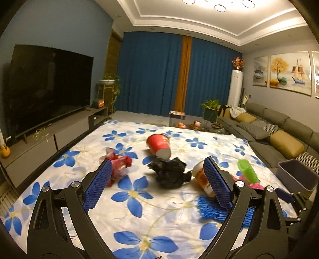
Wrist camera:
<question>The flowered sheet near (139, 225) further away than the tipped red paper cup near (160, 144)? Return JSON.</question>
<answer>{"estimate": false}</answer>
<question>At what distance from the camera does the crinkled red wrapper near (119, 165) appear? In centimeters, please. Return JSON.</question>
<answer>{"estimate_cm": 25.2}</answer>
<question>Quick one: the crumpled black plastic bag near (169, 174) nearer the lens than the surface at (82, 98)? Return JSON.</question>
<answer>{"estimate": true}</answer>
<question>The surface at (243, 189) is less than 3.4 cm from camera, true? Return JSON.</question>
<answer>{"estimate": false}</answer>
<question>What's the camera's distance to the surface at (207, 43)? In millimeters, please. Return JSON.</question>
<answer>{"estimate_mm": 2602}</answer>
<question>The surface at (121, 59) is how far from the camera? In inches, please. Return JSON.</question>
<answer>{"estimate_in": 113.0}</answer>
